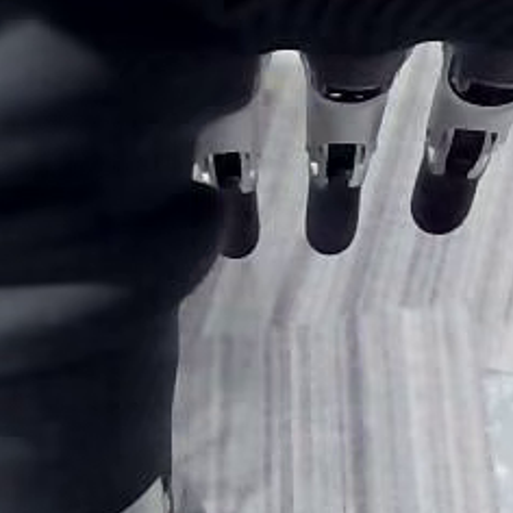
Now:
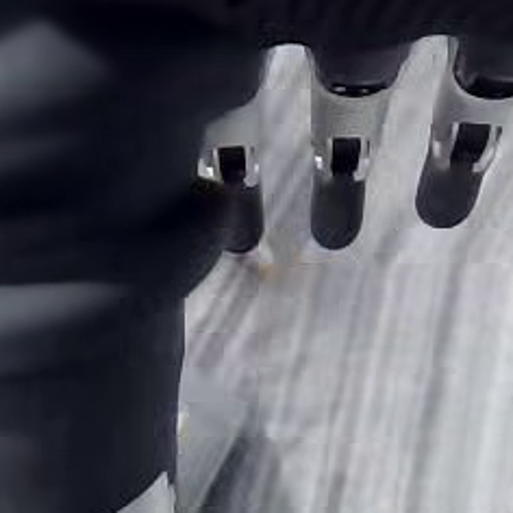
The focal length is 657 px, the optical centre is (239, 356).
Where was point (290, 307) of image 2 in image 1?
[203, 385]
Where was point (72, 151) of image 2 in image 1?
on the gripper
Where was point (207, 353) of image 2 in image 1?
hidden
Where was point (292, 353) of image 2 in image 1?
[215, 428]
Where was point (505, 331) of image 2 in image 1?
[409, 368]
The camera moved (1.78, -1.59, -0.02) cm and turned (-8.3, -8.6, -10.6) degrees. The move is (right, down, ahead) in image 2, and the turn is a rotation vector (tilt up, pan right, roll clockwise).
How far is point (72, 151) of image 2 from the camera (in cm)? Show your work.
Match in image 1: it moves with the camera, so can't triangulate
Depth by eye ~ 4.3 cm
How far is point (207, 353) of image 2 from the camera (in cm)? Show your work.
Match in image 1: hidden, so can't triangulate
Depth by eye ~ 70.6 cm
